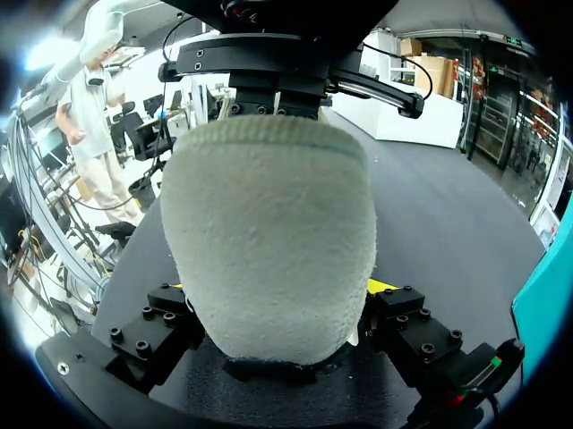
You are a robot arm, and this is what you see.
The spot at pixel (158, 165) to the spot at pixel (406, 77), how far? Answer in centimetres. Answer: 518.5
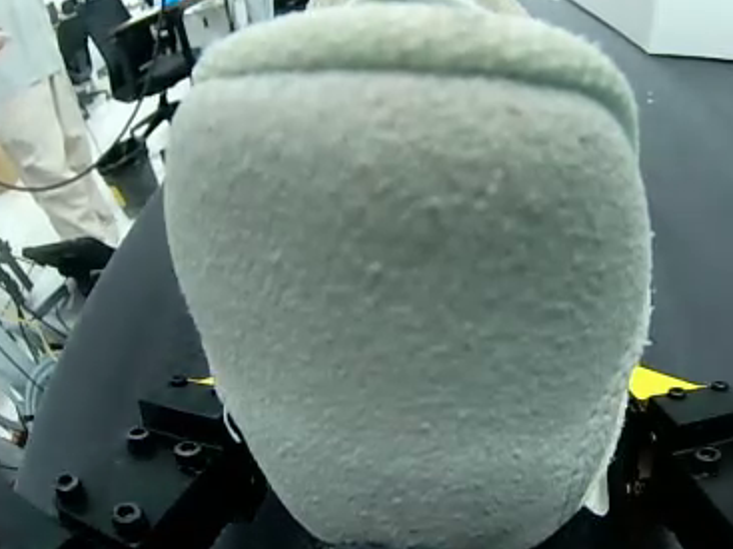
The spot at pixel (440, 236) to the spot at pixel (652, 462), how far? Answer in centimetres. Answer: 6.9
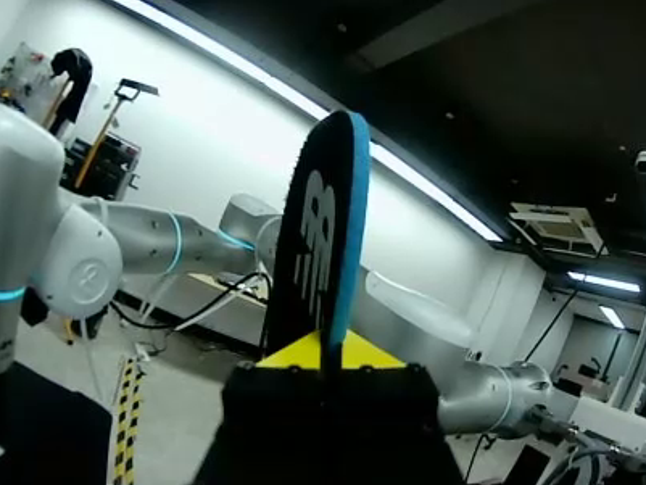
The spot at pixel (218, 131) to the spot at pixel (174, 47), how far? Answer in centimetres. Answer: 99.8
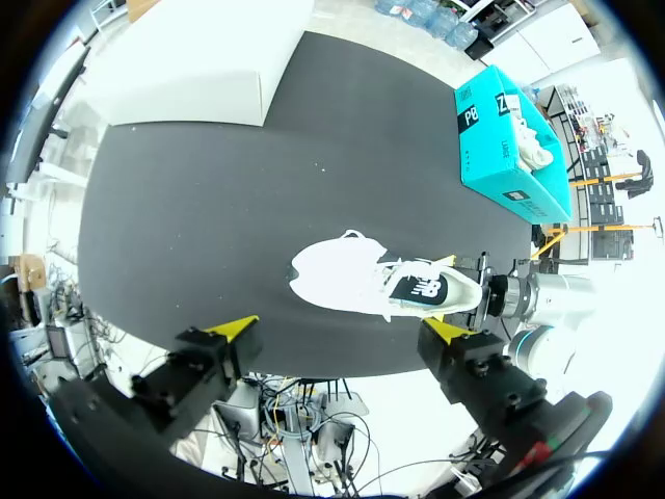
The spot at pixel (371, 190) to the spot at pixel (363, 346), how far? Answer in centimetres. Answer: 26.7
